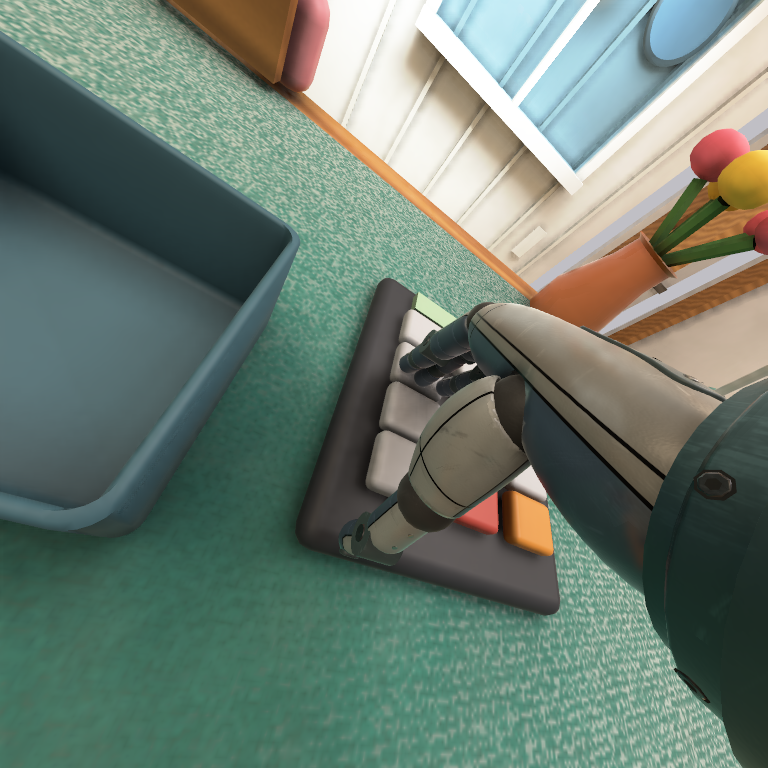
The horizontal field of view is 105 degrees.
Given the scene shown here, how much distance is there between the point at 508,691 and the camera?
192mm

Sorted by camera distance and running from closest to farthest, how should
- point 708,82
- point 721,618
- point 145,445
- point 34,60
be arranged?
point 721,618 < point 145,445 < point 34,60 < point 708,82

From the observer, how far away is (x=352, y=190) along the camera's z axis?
1.136ft

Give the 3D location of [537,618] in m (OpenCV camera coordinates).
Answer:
(0.120, 0.183, 0.229)

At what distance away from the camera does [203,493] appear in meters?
0.149

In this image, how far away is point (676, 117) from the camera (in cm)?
134.9

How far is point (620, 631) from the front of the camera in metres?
0.274

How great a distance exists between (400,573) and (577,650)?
189 mm

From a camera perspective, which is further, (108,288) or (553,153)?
(553,153)

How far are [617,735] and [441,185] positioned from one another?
6.920ft

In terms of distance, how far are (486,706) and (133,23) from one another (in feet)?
1.991

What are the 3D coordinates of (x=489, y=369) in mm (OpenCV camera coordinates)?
(35, -5, 97)

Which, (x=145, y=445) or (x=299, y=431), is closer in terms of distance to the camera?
(x=145, y=445)

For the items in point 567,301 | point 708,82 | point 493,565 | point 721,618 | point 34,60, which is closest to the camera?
point 721,618

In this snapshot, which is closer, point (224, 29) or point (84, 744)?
point (84, 744)

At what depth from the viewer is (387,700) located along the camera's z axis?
0.506 ft

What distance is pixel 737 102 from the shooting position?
1.280 metres

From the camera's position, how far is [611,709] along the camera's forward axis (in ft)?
0.756

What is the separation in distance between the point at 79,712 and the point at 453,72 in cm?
206.8

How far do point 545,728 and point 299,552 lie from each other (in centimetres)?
20.8

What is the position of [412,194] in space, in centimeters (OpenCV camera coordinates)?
(4.3, -28.4, 43.9)

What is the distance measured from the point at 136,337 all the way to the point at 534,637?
0.335m

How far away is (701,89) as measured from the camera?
127.0 centimetres
